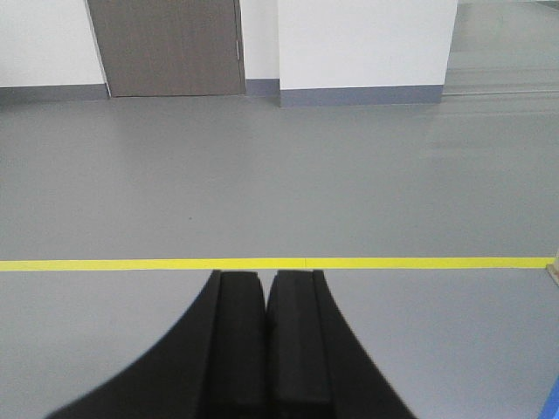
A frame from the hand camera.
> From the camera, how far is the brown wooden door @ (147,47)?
about 2742 mm
